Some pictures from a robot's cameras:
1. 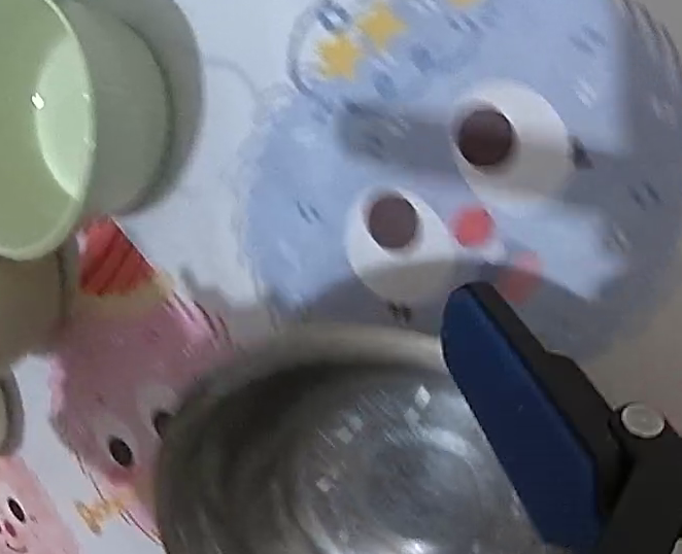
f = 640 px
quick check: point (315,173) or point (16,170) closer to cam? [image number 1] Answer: point (315,173)
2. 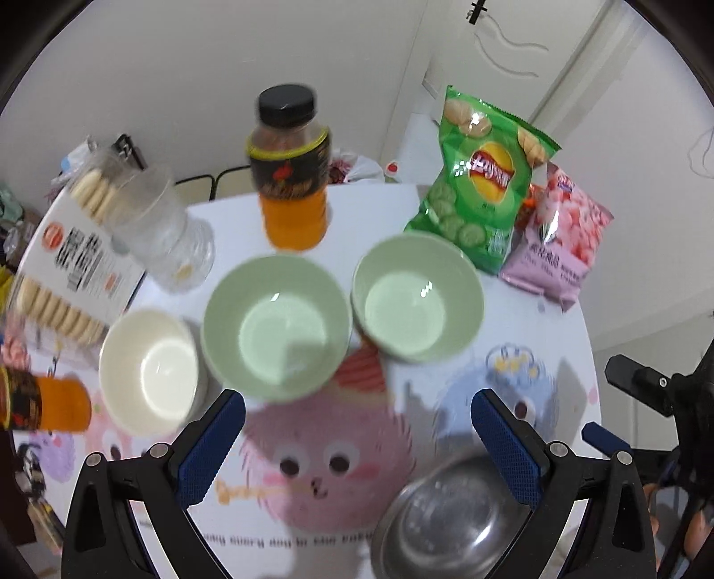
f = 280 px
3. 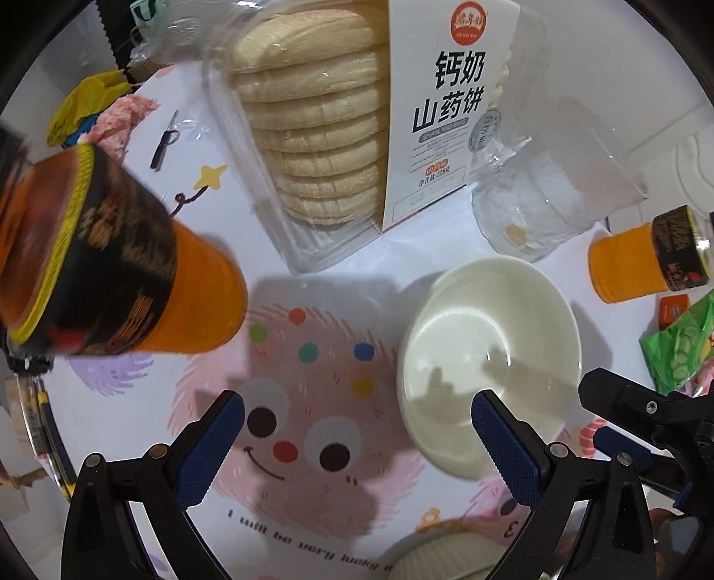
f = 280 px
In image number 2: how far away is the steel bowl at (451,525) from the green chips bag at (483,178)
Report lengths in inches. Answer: 14.0
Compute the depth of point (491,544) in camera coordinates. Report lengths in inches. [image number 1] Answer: 9.8
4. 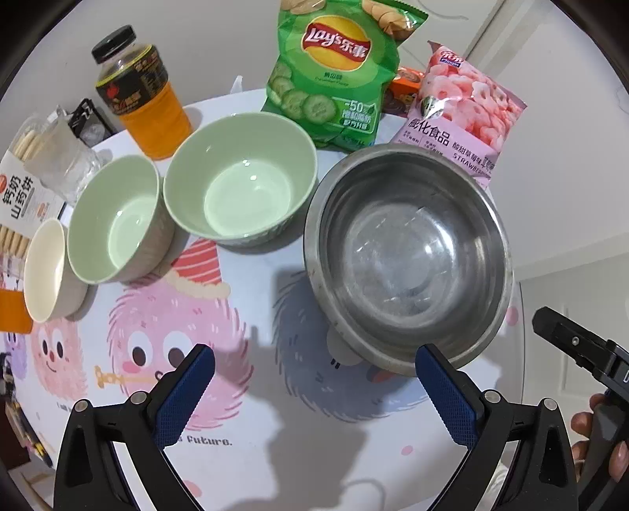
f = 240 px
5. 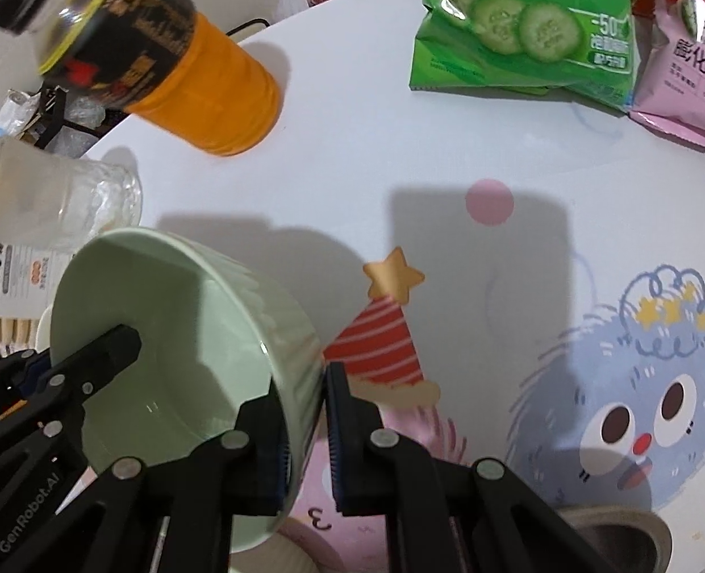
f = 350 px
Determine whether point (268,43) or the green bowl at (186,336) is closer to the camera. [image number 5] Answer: green bowl at (186,336)
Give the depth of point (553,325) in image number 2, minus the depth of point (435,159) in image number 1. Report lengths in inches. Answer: 3.3
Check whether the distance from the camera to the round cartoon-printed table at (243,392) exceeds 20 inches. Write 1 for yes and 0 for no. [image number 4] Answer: 0
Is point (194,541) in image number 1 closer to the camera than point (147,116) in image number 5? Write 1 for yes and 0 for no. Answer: 0
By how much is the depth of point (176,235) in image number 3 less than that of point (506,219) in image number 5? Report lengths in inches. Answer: 3.2
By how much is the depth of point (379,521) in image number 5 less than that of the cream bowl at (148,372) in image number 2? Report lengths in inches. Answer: 1.7
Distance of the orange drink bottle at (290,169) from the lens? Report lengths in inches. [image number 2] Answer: 6.6
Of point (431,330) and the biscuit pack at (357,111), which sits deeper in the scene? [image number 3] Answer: point (431,330)
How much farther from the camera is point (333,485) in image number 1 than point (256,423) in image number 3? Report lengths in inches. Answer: 4.7
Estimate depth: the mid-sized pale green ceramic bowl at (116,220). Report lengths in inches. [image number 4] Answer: 7.7
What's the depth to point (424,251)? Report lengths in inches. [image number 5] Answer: 6.8
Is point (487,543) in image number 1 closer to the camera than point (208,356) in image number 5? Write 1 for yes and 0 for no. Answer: 0
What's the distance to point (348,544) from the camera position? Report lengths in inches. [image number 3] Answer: 5.9
